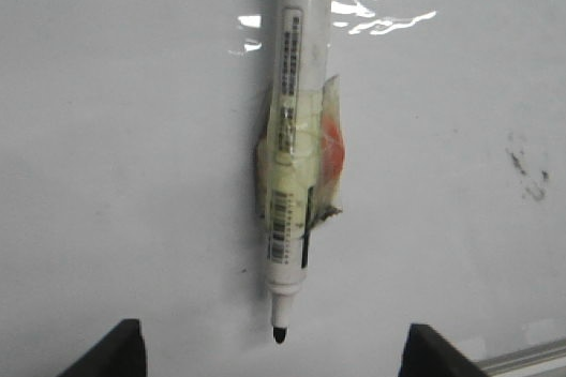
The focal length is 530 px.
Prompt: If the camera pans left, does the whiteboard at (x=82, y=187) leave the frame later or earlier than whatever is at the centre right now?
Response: later

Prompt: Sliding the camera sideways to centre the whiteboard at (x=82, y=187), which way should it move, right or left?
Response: left

